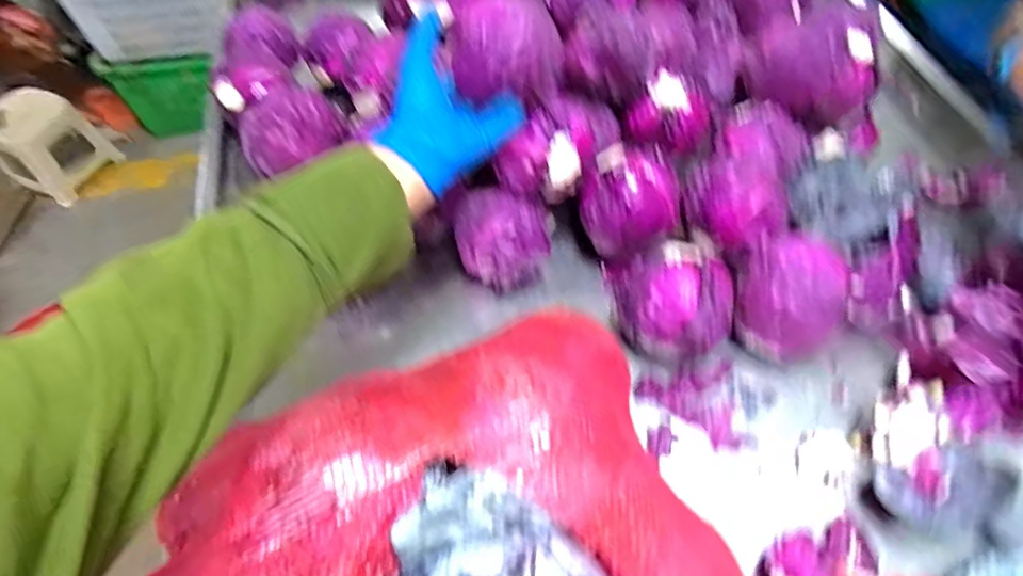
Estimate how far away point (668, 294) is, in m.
0.629
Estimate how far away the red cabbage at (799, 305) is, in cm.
67.9
